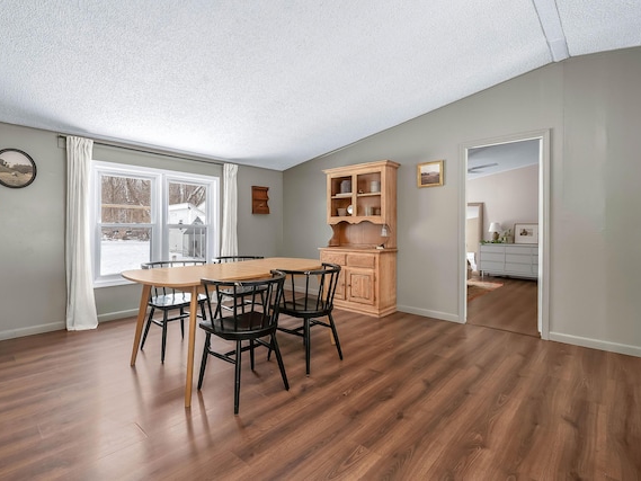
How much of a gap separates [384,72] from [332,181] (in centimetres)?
193

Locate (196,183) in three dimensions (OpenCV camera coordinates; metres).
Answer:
(-1.82, -0.84, 4.83)

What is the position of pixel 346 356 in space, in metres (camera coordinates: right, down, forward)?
(0.22, 1.02, 2.92)

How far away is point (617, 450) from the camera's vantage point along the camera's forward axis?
5.69ft

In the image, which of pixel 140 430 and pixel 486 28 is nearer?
pixel 140 430

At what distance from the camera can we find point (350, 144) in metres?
4.99

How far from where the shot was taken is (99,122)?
3.34 metres

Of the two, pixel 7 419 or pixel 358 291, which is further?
pixel 358 291

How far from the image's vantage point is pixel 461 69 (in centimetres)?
329

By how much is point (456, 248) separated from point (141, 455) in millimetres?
3589

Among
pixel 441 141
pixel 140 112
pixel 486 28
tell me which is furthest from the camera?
pixel 441 141

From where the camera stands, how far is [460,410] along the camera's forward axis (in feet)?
6.83

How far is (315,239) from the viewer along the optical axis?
5.45m

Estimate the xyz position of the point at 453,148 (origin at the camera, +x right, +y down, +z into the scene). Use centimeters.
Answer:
(159, -111, 404)

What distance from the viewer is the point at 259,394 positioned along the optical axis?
2.25m

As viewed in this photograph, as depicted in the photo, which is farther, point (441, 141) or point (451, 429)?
point (441, 141)

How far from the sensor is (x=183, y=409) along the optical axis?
2053 mm

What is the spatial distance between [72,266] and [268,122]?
2692 millimetres

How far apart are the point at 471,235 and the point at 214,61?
7392 mm

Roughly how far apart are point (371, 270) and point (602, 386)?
2.37 m

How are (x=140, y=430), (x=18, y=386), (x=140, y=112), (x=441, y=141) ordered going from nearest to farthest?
1. (x=140, y=430)
2. (x=18, y=386)
3. (x=140, y=112)
4. (x=441, y=141)

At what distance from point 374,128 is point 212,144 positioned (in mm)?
2168

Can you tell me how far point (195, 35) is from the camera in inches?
92.0
